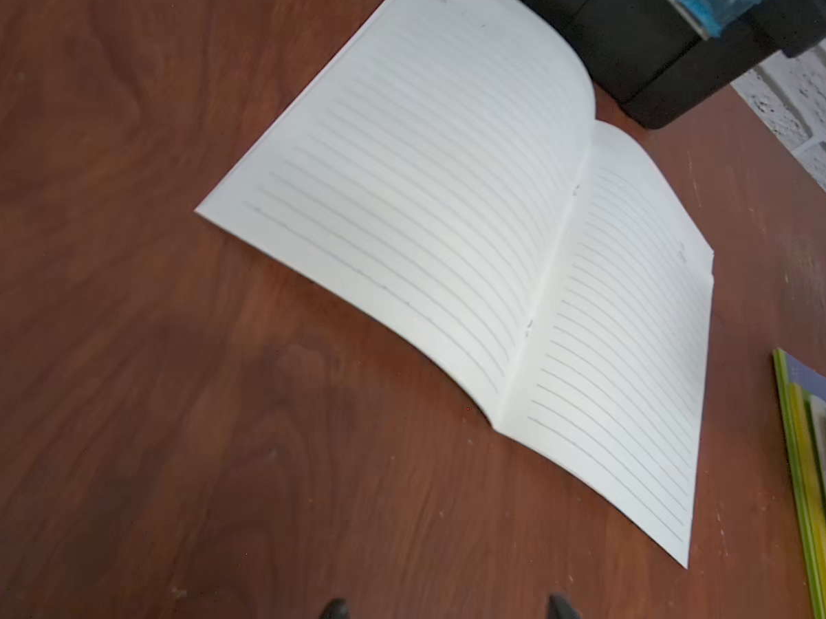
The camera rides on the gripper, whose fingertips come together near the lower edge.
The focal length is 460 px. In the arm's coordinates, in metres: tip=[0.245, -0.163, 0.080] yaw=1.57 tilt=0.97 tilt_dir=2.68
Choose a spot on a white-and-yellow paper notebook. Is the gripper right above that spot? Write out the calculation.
White-and-yellow paper notebook: pixel (436, 185)
Going straight down, the gripper lands at: (334, 586)
Gap right in the picture ≈ 0.032 m
Gap up in the picture ≈ 0.159 m
Picture right, in the arm's axes = (cos(yaw), sin(yaw)) = (cos(1.57), sin(1.57)) = (0.001, 1.000)
Picture up, in the arm's axes = (-sin(yaw), cos(yaw)) = (-1.000, 0.001)
Move = gap right · picture right + gap up · picture up = 0.032 · (0.001, 1.000) + 0.159 · (-1.000, 0.001) = (-0.159, 0.032) m
Target = tip + move = (0.245, -0.163) + (-0.159, 0.032) = (0.086, -0.131) m
Length of the move = √((-0.159)² + 0.032²) = 0.162 m
Lined up (within 0.02 m)? 0.162 ≥ 0.02, so no
